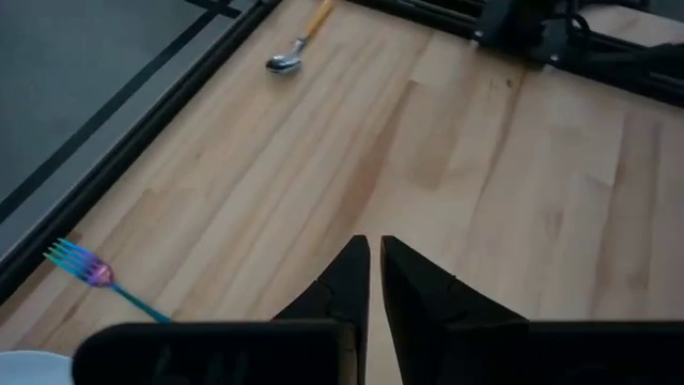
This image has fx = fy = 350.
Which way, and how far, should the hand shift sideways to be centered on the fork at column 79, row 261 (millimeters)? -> Should be 285 millimeters to the left.
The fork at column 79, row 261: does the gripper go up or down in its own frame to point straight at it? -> It's down.
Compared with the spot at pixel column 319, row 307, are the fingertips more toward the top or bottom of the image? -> The fingertips are closer to the top edge than the spot at pixel column 319, row 307.
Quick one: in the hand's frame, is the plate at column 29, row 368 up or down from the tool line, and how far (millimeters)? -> Move 183 millimeters down.
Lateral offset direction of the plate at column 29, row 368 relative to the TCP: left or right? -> Left, that's it.
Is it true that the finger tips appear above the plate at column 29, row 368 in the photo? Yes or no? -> Yes.
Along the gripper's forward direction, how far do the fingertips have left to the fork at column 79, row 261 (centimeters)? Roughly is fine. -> About 21 centimeters.
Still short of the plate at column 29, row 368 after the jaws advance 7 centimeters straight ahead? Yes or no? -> yes
